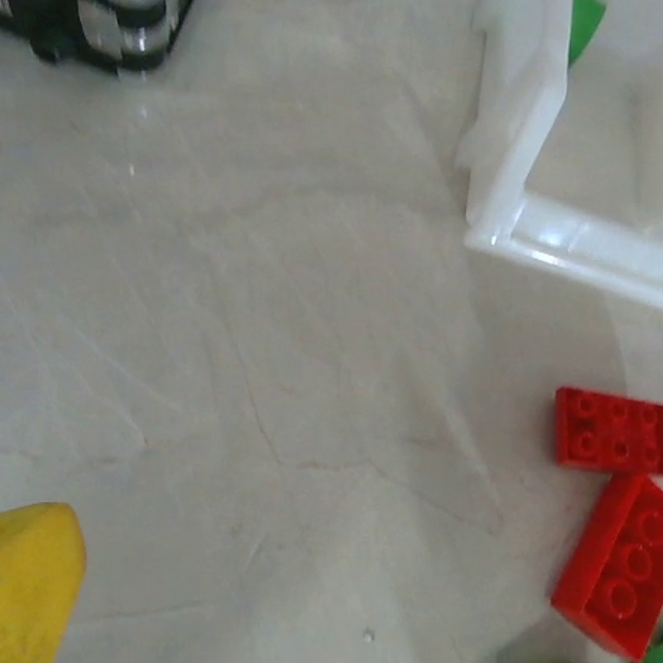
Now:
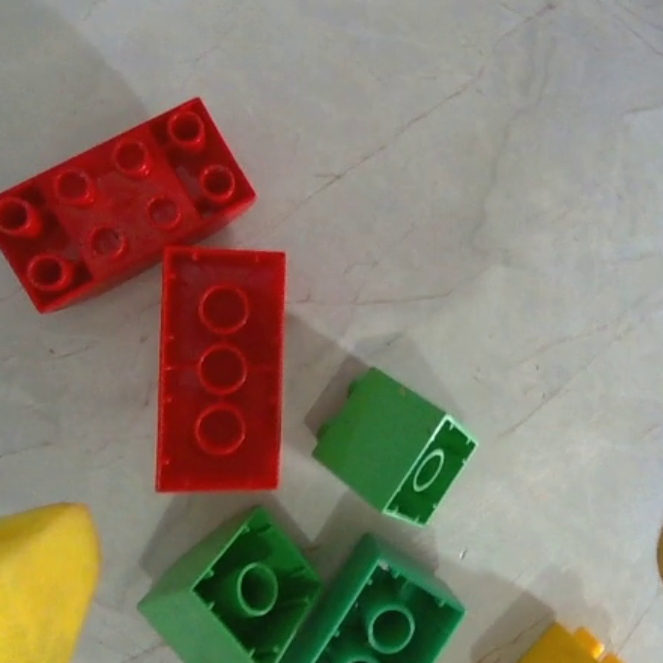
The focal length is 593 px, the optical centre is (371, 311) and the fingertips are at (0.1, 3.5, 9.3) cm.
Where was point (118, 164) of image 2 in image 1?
[642, 416]
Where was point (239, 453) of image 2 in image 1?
[626, 621]
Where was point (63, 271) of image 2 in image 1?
[593, 449]
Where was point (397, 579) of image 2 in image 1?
out of view
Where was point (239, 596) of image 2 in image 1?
out of view
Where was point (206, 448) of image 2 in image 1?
[610, 606]
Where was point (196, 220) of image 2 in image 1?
[657, 469]
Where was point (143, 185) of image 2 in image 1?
[646, 434]
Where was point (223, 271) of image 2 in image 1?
[660, 506]
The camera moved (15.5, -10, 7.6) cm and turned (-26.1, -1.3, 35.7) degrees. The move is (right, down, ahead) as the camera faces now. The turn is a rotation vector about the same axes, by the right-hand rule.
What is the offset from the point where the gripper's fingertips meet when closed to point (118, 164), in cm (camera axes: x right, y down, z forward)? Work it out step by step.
Same point in image 1: (642, 416)
Lens distortion: small
With the camera's turn undone = (642, 416) rotated by (26.1, 1.3, -35.7) degrees = (607, -48)
Shift in x = 607 - 118 = 489 px
Pixels from centre = 607 - 371 = 236 px
Depth = (focal length * move right - pixels from centre * move ahead) / shift = (593 * 15.5 - 236 * 7.6) / 489 = (9191.5 - 1793.6) / 489 = 7397.9 / 489 = 15.1 cm
Right of the camera = (x - centre x) * depth / focal length = (118 - 371) * 15.1 / 593 = -6.4 cm
Down from the camera = (y - centre y) * depth / focal length = (164 - 311) * 15.1 / 593 = -3.7 cm
From the fingertips = (right, down, depth) - fingertips = (-6.4, -3.7, 15.1) - (0.1, 3.5, 9.3) = (-6.5, -7.2, 5.8) cm
Between the fingers? no
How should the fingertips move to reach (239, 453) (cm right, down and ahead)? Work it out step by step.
Same point in image 1: (626, 621)
Lens distortion: small
With the camera's turn undone = (626, 621) rotated by (26.1, 1.3, -35.7) degrees = (673, 150)
Shift in x = 673 - 239 = 434 px
Pixels from centre = 673 - 371 = 302 px
Depth = (focal length * move right - pixels from centre * move ahead) / shift = (593 * 15.5 - 302 * 7.6) / 434 = (9191.5 - 2295.2) / 434 = 6896.3 / 434 = 15.9 cm
Right of the camera = (x - centre x) * depth / focal length = (239 - 371) * 15.9 / 593 = -3.5 cm
Down from the camera = (y - centre y) * depth / focal length = (453 - 311) * 15.9 / 593 = 3.8 cm
From the fingertips = (right, down, depth) - fingertips = (-3.5, 3.8, 15.9) - (0.1, 3.5, 9.3) = (-3.6, 0.3, 6.6) cm
Between the fingers? no
